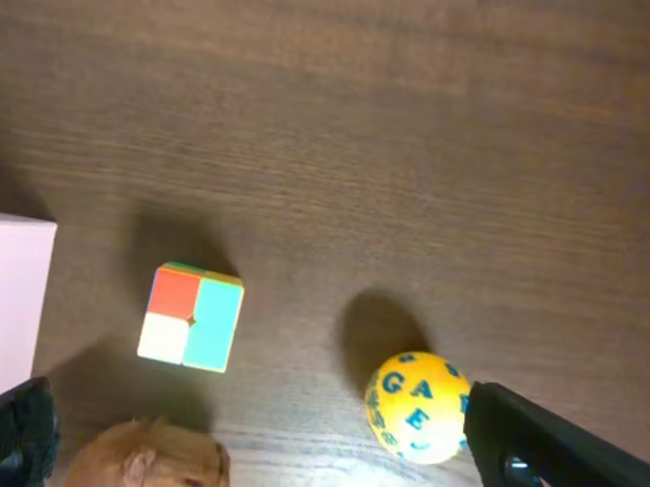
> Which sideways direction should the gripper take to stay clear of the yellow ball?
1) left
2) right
1
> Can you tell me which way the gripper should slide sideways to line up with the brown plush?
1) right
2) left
2
